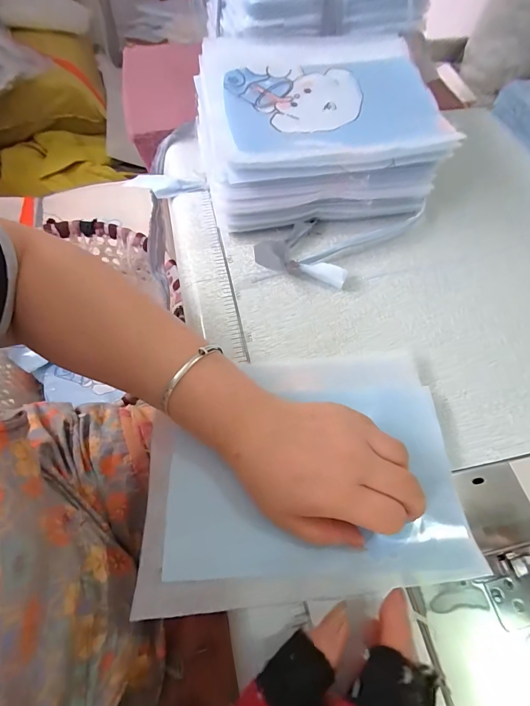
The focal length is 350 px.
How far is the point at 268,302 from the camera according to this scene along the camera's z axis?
1.147ft

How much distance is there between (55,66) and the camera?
4.002 feet

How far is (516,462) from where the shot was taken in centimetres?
28.6

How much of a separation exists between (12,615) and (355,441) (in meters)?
0.217

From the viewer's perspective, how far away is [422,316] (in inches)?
13.97

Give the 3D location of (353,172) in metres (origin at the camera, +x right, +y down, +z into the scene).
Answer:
(0.086, -0.177, 0.343)

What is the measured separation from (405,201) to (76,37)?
1754mm

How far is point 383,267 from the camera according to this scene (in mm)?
382

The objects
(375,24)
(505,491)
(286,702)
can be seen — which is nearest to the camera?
(286,702)

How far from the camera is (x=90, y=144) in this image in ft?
4.316

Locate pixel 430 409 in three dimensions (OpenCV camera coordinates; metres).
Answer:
(0.140, 0.048, 0.298)

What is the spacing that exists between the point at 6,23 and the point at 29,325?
5.679ft

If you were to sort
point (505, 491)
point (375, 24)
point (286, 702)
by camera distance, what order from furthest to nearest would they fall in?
point (375, 24)
point (505, 491)
point (286, 702)

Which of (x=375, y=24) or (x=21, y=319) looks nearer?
(x=21, y=319)

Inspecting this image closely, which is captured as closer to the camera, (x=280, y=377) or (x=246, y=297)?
(x=280, y=377)

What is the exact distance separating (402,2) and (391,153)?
0.236 metres

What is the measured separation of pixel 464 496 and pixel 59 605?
30.6 centimetres

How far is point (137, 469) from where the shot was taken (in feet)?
1.211

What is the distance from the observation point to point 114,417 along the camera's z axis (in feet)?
1.352

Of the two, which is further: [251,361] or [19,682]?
[251,361]

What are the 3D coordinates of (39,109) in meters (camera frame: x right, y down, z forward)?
(-0.836, -0.899, 1.258)

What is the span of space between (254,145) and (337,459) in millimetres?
283

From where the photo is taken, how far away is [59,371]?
2.235 feet
